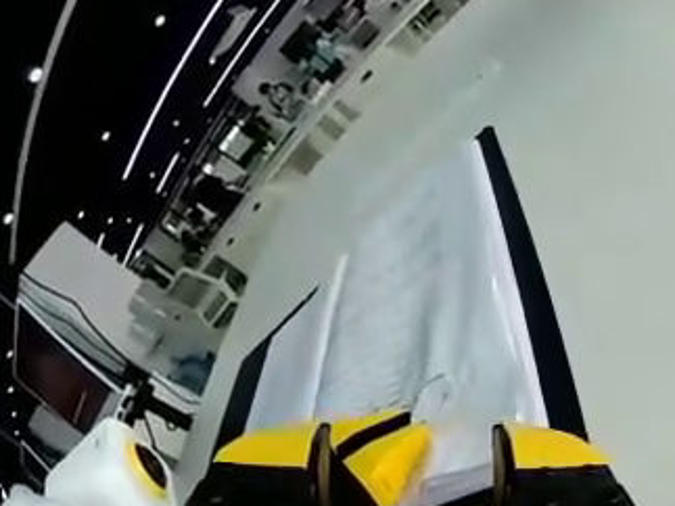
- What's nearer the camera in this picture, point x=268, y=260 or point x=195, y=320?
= point x=268, y=260
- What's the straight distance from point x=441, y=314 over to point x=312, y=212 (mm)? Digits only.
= 637
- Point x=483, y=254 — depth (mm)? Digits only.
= 255
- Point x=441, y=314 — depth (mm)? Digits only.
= 258
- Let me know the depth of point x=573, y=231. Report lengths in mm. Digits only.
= 210
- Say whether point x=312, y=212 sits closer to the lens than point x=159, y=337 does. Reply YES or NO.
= YES
